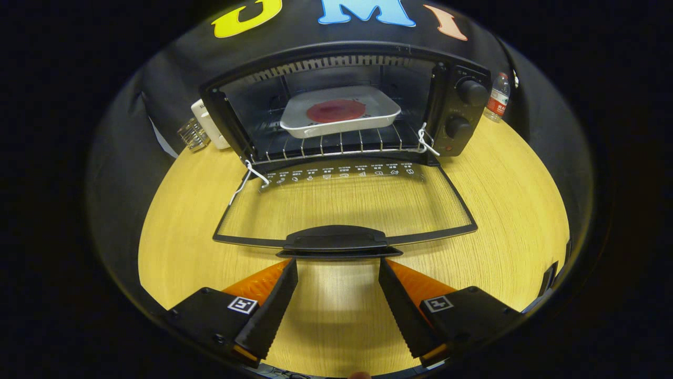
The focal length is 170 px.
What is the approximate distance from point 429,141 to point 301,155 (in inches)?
6.08

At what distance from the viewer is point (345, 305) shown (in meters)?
0.130

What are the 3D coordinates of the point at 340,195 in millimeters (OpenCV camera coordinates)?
(-1, 4, 203)

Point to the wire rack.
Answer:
[336, 143]

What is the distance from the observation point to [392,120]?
0.180 m

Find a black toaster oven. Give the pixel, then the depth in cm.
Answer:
(458, 111), 14.1 cm

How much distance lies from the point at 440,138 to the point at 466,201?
0.103 meters

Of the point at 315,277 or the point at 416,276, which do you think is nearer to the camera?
the point at 416,276

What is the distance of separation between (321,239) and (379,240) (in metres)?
0.047

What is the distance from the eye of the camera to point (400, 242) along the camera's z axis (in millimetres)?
125

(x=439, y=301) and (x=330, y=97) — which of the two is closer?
(x=439, y=301)

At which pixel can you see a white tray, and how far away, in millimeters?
(378, 111), 204 millimeters

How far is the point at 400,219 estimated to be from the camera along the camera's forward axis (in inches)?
7.02

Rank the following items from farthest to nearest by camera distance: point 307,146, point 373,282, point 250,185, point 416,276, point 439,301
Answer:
point 250,185 → point 307,146 → point 373,282 → point 416,276 → point 439,301

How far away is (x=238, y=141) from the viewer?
0.178 metres

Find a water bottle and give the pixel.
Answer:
[498, 97]

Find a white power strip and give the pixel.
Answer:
[208, 123]

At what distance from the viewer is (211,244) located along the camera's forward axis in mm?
169

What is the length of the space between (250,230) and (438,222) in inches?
8.80

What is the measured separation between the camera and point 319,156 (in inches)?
6.98

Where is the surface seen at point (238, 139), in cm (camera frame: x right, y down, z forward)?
(-13.0, -7.7, 17.6)

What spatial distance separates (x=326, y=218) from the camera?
0.614 feet
